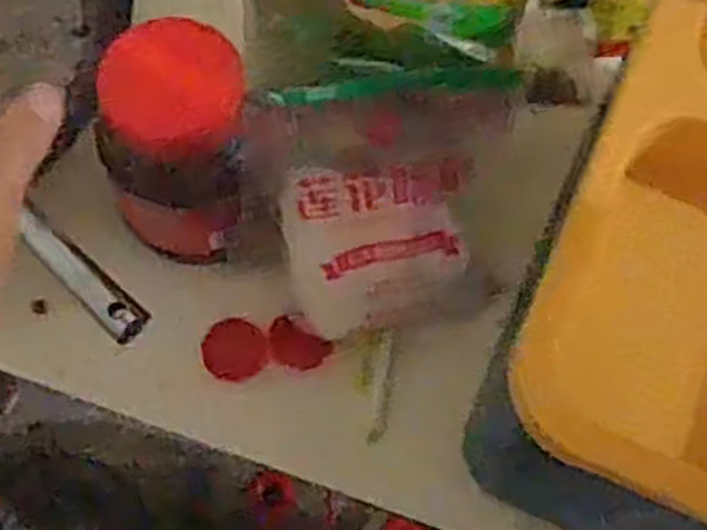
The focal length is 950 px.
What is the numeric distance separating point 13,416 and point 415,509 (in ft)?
0.831

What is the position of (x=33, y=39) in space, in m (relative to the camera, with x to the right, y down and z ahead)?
(-0.219, -0.154, 0.648)

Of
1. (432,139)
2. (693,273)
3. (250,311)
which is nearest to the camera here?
(693,273)

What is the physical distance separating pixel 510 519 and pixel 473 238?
17.8 centimetres

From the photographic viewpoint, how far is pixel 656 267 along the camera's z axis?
50.0 centimetres

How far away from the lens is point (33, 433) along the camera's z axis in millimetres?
579

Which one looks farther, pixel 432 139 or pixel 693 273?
pixel 432 139

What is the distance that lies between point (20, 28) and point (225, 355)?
0.882 ft

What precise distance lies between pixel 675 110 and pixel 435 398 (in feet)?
0.762

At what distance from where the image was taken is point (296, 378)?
1.991 ft

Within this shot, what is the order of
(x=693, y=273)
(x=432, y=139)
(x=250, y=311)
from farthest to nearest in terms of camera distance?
(x=250, y=311) > (x=432, y=139) > (x=693, y=273)

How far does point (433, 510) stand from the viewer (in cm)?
59.5

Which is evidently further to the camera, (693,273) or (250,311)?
(250,311)

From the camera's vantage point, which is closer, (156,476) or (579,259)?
(579,259)

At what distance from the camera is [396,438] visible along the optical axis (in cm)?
60.1

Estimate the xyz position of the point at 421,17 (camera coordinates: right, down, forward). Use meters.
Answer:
(0.035, -0.129, 0.495)

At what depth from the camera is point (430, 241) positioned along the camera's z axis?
0.578 metres

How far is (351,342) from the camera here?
0.601 meters

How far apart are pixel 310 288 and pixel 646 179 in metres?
0.216

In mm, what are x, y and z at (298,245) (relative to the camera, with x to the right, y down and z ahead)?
(-34, -12, 587)

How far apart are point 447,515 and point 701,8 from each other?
1.089 feet

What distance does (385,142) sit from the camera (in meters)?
0.548

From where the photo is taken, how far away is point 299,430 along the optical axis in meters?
0.607
